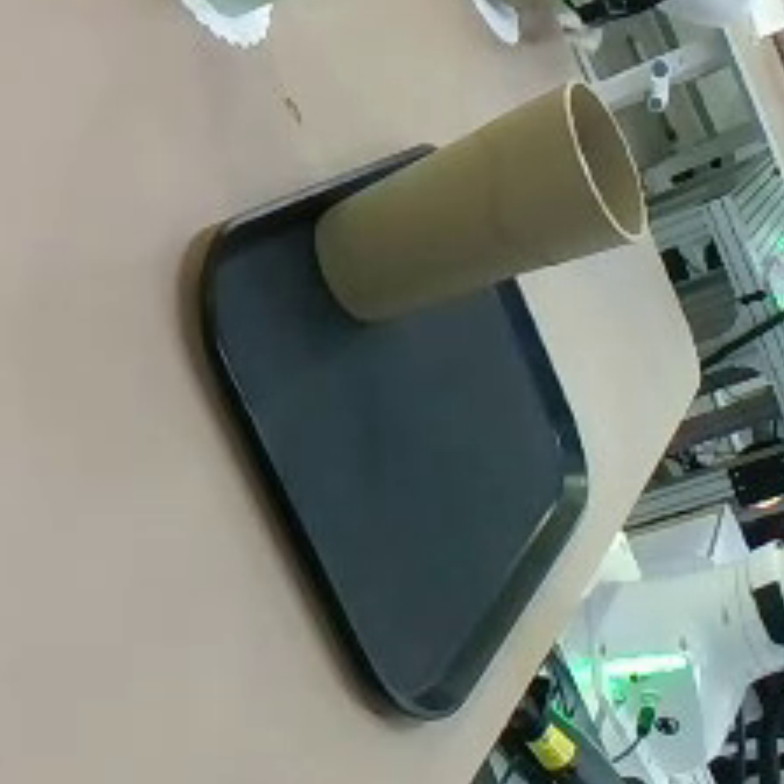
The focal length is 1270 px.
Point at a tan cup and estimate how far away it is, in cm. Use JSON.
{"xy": [533, 190], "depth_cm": 59.3}
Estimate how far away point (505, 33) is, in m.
1.042
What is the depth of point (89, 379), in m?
0.485
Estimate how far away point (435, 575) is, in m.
0.665
